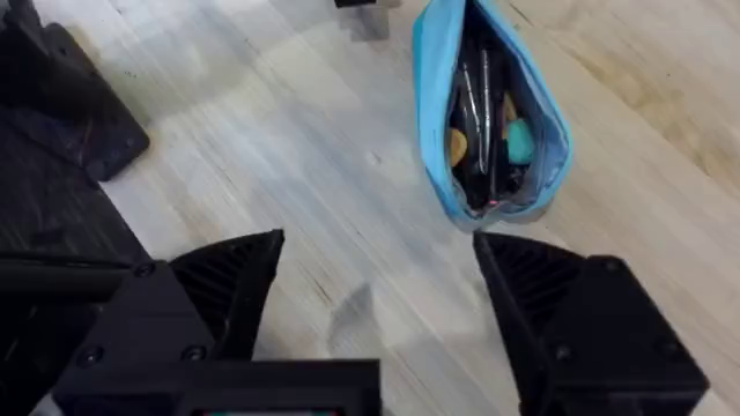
Q1. Which is further off, the spot at pixel (211,96) or the spot at pixel (696,172)?
A1. the spot at pixel (211,96)

Q2. Straight-line distance, the spot at pixel (445,303) to the spot at pixel (696,172)?
A2. 25.9 cm

Q3. What depth would a depth sensor at the camera report for the spot at pixel (445,303)?
A3. 38.9 cm

